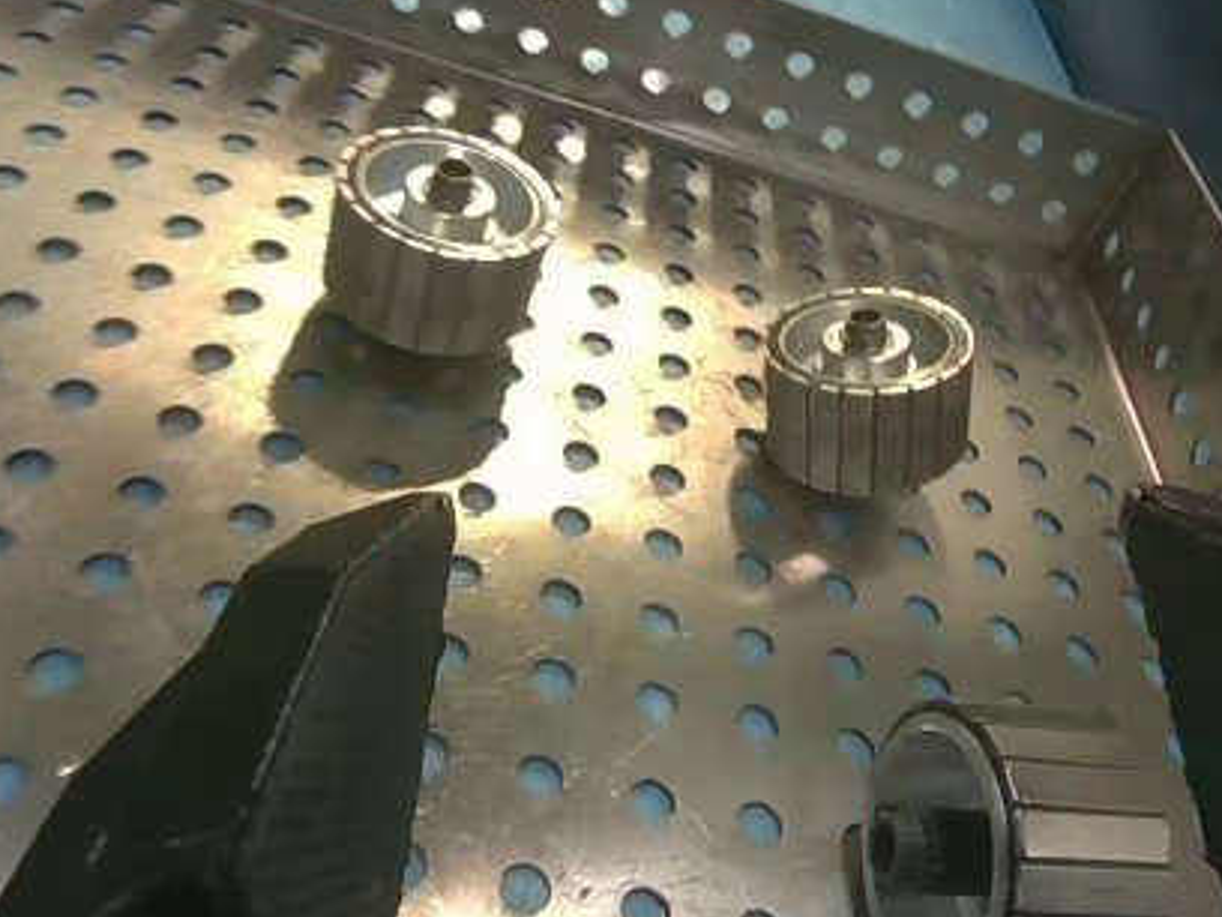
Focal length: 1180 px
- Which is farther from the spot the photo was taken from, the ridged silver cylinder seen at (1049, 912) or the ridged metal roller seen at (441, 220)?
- the ridged metal roller
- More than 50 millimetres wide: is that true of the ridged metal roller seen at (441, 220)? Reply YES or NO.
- NO
